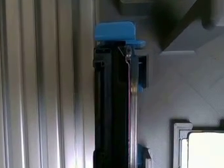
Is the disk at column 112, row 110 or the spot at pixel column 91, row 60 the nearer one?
The disk at column 112, row 110
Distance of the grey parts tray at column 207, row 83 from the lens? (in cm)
25.7 centimeters
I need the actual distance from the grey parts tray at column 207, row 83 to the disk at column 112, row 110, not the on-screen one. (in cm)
15.4 centimeters
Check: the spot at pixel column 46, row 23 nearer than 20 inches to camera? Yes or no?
Yes
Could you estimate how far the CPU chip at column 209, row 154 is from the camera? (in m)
0.243 meters
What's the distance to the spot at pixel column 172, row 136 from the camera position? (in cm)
25.6 centimeters
